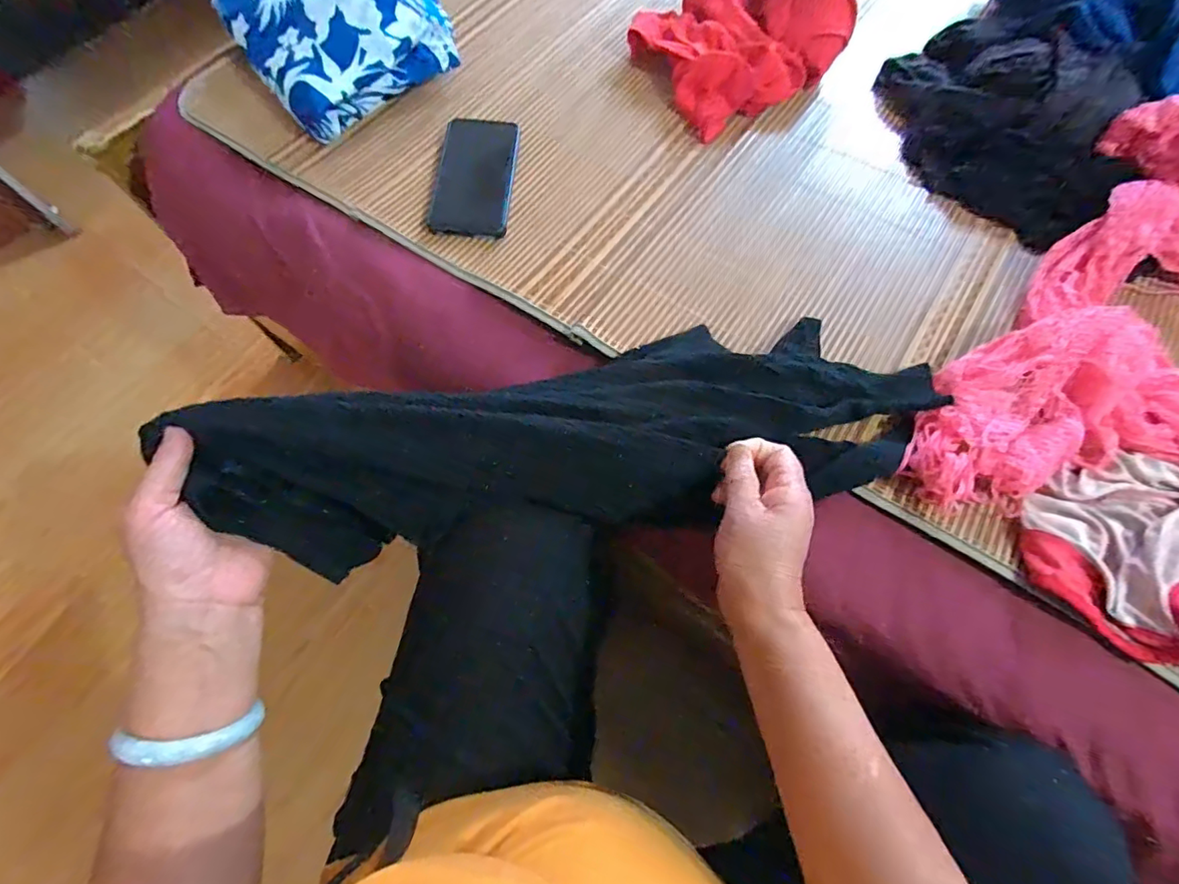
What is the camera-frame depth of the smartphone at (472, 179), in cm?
54.6
